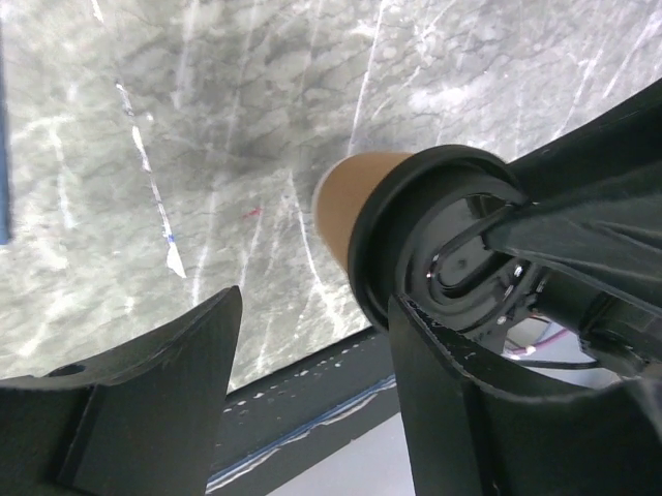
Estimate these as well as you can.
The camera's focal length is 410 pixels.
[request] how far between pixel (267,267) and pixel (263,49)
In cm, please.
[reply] ~12.8 cm
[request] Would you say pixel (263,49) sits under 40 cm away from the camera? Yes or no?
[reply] yes
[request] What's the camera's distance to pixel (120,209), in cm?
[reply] ~20.4 cm
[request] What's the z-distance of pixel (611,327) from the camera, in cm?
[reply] ~36.0 cm
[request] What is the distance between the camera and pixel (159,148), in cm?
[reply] ~20.2 cm
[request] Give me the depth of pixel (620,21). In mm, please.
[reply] ~347 mm
